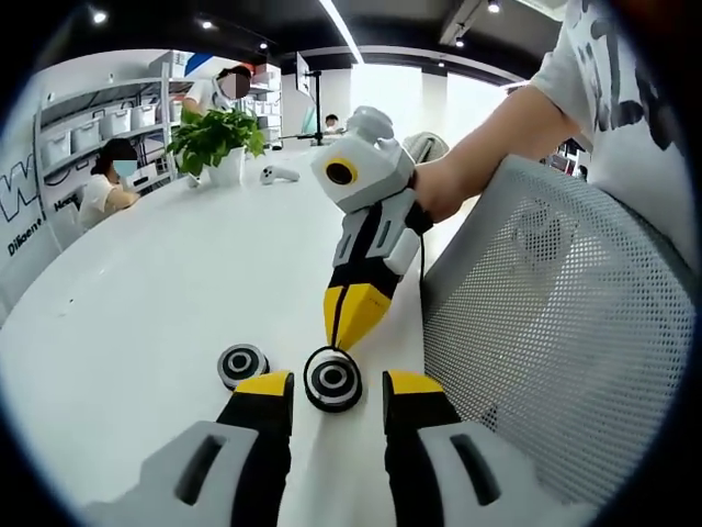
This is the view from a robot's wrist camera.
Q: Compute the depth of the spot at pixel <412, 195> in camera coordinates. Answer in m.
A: 0.173 metres
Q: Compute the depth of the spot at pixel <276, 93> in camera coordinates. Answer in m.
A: 3.365 metres
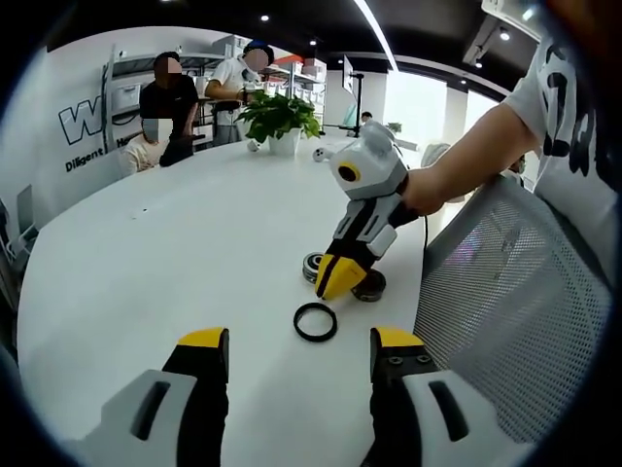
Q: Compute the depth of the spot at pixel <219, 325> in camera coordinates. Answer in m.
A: 0.192 metres
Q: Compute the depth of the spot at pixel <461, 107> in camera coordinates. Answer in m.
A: 3.214 metres
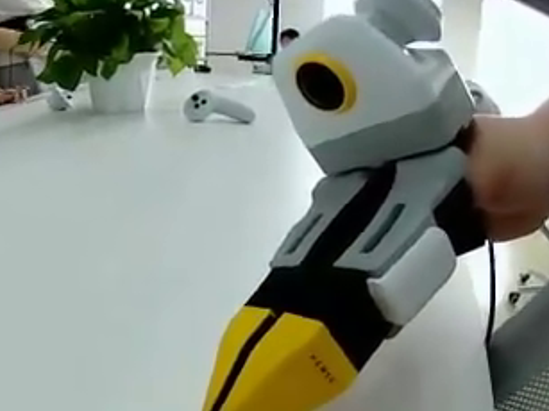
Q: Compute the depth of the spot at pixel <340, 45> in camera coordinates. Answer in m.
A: 0.142 metres
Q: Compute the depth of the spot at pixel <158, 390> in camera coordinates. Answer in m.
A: 0.154 metres
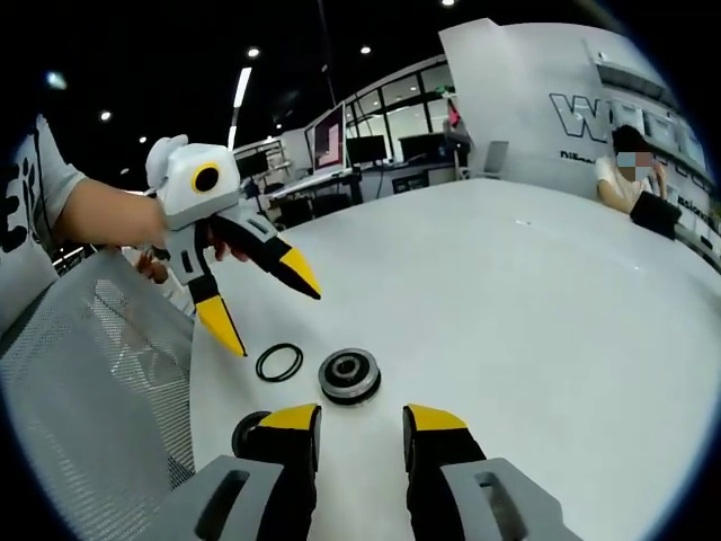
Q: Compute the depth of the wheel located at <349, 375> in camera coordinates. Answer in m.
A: 0.148 metres
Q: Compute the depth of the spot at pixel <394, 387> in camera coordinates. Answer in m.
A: 0.155 metres
